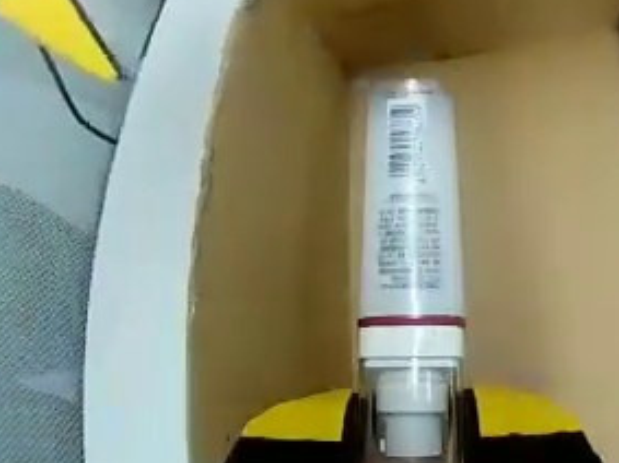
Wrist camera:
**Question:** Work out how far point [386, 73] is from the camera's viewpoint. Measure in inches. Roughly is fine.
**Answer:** Close to 8 in.

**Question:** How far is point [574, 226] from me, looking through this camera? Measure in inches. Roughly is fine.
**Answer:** Point [574, 226] sits about 6 in away.

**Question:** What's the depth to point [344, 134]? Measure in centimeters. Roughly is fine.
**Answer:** Around 20 cm.

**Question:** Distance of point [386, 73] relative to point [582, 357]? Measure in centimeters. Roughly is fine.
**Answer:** It comes to 15 cm.

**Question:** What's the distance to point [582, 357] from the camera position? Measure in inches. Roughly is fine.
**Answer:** Looks like 5 in.

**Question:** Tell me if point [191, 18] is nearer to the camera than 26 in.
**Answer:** yes

